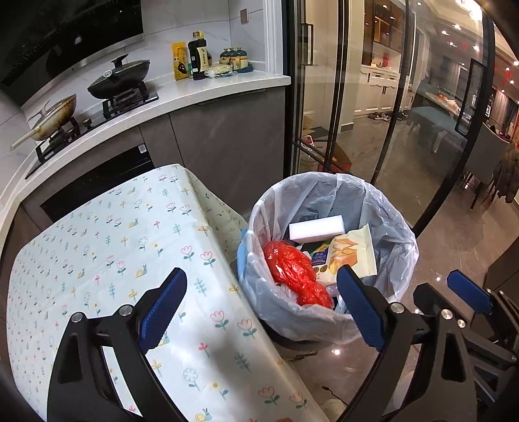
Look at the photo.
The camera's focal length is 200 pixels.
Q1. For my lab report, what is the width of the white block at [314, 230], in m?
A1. Approx. 0.039m

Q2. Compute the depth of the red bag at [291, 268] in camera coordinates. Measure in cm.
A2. Approx. 30.6cm

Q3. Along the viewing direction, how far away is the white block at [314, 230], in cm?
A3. Approx. 35.0cm

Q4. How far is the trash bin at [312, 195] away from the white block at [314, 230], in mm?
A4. Approx. 64mm

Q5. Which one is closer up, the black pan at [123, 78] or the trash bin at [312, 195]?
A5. The trash bin

